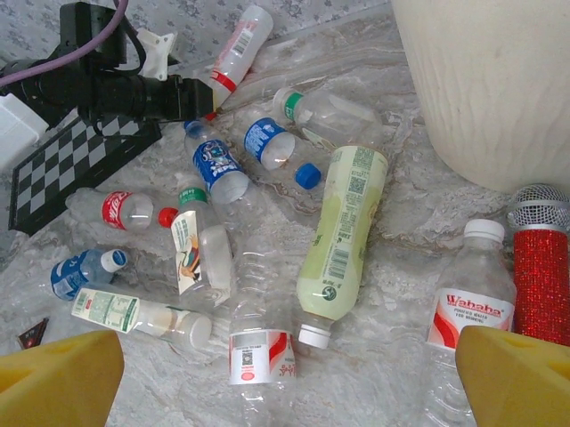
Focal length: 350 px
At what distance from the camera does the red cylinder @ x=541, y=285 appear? It's 27.6 cm away.
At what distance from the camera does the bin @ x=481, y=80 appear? It's 22.4 cm away.
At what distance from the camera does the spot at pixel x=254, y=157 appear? It's 47.6 cm away.
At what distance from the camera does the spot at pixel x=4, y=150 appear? It's 35.8 cm away.
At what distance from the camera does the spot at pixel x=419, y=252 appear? It's 36.9 cm away.
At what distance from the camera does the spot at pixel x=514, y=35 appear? It's 18.0 cm away.
